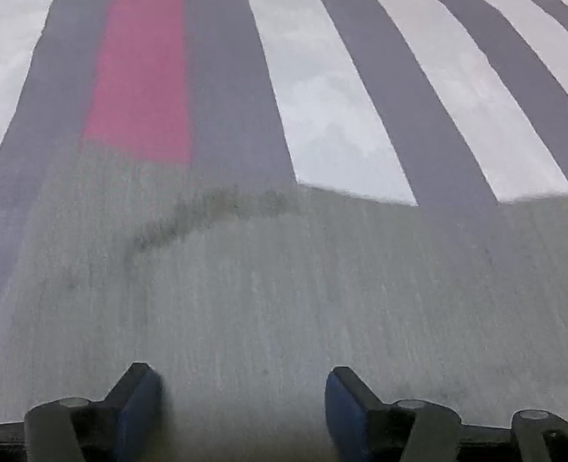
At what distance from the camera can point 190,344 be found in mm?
156

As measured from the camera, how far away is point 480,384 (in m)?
0.157

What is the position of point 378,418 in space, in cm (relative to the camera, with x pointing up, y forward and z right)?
(-3.5, 10.1, 1.8)

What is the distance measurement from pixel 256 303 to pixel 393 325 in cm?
4.3

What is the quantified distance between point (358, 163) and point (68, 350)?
0.570 ft

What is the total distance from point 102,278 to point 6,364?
0.132 feet

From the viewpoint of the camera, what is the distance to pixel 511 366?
0.162 meters

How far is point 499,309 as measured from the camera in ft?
0.576

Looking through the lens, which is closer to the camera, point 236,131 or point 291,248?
point 291,248

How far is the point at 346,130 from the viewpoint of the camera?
29.4cm

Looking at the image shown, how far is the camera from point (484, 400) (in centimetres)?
15.4

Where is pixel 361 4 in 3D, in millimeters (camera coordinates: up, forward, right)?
(177, 414, 63)

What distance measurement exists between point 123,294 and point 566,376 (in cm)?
14.3

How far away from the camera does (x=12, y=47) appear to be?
1.120ft

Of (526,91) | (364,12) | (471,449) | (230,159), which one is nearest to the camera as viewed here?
(471,449)

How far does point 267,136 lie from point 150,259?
5.11 inches

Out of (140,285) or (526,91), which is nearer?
(140,285)

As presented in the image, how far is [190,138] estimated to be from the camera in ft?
0.916

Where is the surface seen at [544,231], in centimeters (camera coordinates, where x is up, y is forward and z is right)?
(0.0, 19.9, 10.0)

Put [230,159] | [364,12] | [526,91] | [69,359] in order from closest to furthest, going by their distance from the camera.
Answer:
[69,359], [230,159], [526,91], [364,12]

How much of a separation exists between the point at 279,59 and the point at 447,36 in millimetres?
140

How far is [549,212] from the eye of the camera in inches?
8.07
